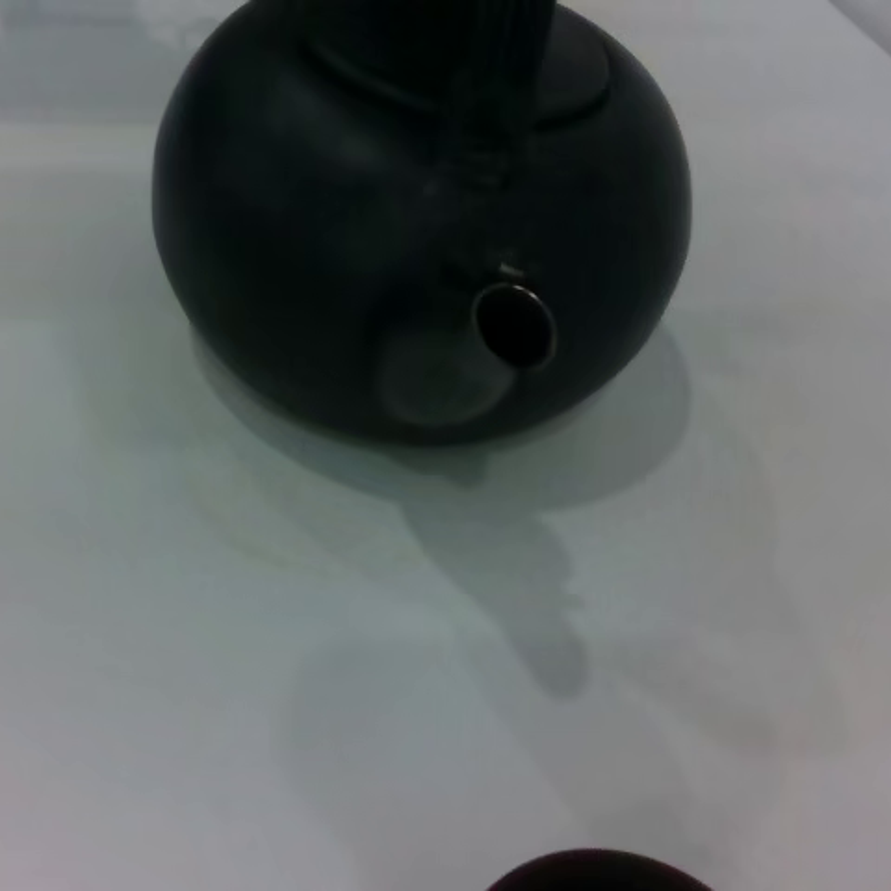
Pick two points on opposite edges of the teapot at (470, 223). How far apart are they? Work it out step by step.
Physical span ≈ 12.7 cm
Opposite edges: (153, 223), (689, 223)
Apparent span = 689 - 153 = 536 px
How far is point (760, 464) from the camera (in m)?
0.305
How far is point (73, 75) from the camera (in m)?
0.402
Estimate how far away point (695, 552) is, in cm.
27.9
